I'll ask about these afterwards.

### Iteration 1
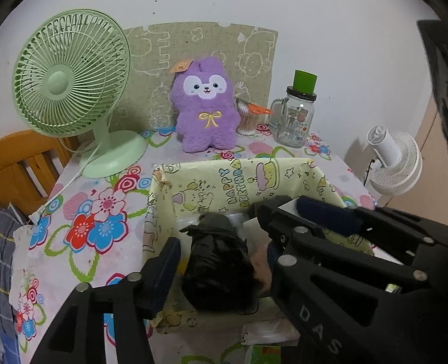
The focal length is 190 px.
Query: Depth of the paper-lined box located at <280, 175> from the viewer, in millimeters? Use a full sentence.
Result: The paper-lined box located at <280, 175> lies at roughly 225 millimetres from the camera.
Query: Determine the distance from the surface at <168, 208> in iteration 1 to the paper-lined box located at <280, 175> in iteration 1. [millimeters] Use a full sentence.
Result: The Euclidean distance from the surface at <168, 208> in iteration 1 to the paper-lined box located at <280, 175> in iteration 1 measures 140 millimetres.

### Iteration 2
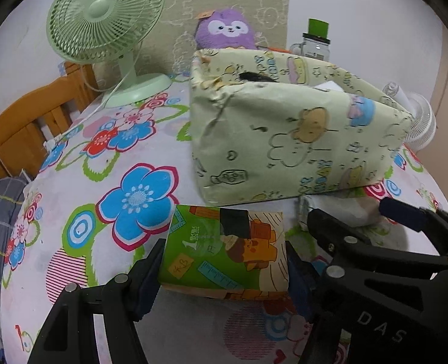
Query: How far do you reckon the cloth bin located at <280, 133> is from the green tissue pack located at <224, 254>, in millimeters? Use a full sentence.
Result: The real-world distance between the cloth bin located at <280, 133> and the green tissue pack located at <224, 254> is approximately 71 millimetres.
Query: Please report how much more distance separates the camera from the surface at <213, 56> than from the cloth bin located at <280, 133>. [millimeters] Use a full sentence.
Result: Relative to the camera, the surface at <213, 56> is deeper than the cloth bin located at <280, 133> by 86 millimetres.
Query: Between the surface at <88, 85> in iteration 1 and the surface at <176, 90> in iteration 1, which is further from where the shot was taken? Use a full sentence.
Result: Of the two, the surface at <176, 90> in iteration 1 and the surface at <88, 85> in iteration 1, the farther is the surface at <176, 90> in iteration 1.
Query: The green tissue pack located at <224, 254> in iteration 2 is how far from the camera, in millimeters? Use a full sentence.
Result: Measured from the camera, the green tissue pack located at <224, 254> in iteration 2 is 93 millimetres away.

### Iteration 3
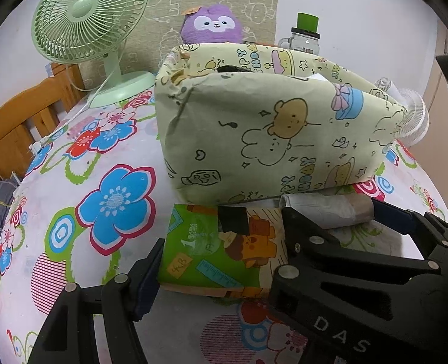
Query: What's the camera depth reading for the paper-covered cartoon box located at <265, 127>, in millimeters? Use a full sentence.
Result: The camera sees the paper-covered cartoon box located at <265, 127> at a depth of 87 millimetres.
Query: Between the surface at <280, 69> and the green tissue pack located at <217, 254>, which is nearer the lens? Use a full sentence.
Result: Weighing the green tissue pack located at <217, 254> against the surface at <280, 69> for camera distance, the nearer is the green tissue pack located at <217, 254>.
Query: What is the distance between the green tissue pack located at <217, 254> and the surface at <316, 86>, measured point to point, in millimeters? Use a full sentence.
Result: The 3D distance between the green tissue pack located at <217, 254> and the surface at <316, 86> comes to 99 millimetres.

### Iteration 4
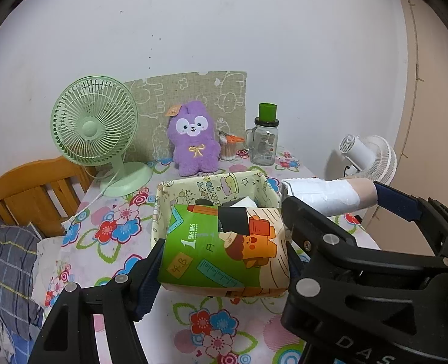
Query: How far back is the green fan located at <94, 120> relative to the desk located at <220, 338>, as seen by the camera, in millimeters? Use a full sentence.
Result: The green fan located at <94, 120> is farther from the camera than the desk located at <220, 338> by 113 millimetres.

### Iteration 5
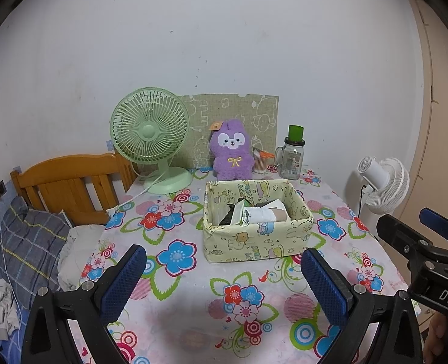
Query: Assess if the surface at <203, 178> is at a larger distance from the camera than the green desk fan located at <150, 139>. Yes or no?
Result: Yes.
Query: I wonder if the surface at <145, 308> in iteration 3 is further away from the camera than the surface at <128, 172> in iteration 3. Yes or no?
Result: No.
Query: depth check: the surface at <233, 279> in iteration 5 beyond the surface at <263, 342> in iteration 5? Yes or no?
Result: Yes.
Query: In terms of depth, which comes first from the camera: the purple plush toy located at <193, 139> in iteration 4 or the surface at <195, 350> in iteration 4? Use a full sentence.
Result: Measured from the camera, the closer of the purple plush toy located at <193, 139> in iteration 4 and the surface at <195, 350> in iteration 4 is the surface at <195, 350> in iteration 4.
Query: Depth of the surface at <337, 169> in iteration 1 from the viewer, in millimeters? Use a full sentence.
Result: The estimated depth of the surface at <337, 169> in iteration 1 from the camera is 385 millimetres.
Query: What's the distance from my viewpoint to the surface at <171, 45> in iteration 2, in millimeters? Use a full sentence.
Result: In camera coordinates, the surface at <171, 45> in iteration 2 has a depth of 385 millimetres.
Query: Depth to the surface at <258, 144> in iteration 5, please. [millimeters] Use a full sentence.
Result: The z-distance from the camera to the surface at <258, 144> in iteration 5 is 713 millimetres.
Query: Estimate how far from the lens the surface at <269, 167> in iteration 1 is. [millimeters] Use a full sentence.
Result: The surface at <269, 167> in iteration 1 sits 216 millimetres from the camera.
